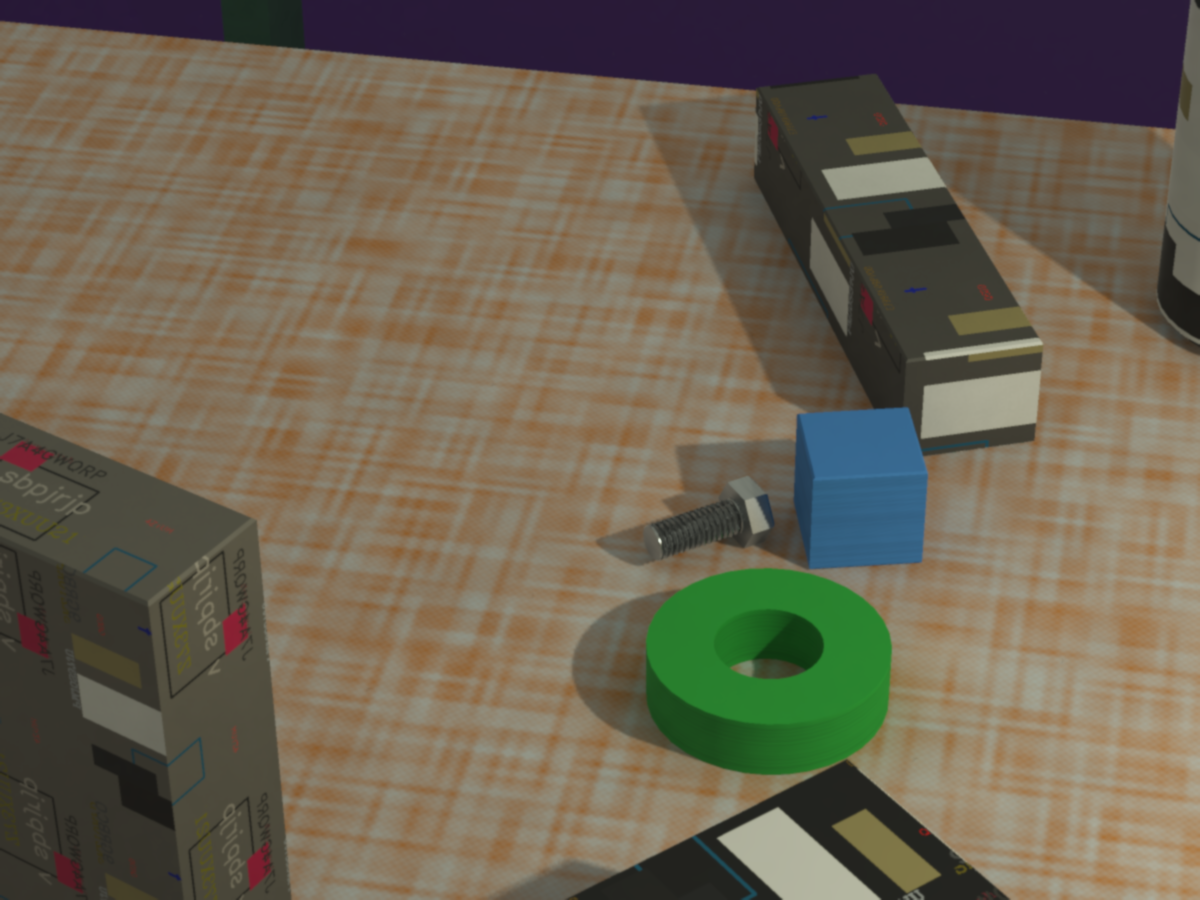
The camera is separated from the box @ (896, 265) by 100.9 cm.
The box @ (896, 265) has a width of 5.9 cm.
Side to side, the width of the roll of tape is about 7.0 cm.
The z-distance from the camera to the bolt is 93.9 cm.
